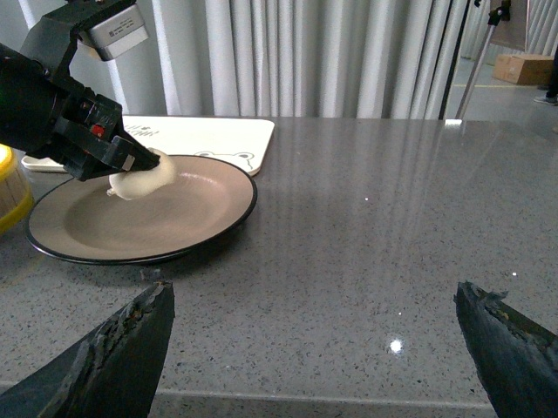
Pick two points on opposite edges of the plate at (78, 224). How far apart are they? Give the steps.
Physical span ≈ 21.0 cm
Edge pixels: (29, 240), (256, 188)
Span in pixels = √((256 - 29)² + (240 - 188)²) = 233 px
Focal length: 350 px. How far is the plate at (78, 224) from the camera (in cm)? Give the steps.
Depth = focal length × physical span / span in pixels = 350 × 21.0 / 233 = 31.5 cm
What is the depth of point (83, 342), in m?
0.07
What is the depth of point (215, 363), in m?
0.24
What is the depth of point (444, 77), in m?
0.73
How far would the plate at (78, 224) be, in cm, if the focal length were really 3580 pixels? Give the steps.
Depth = focal length × physical span / span in pixels = 3580 × 21.0 / 233 = 322.7 cm
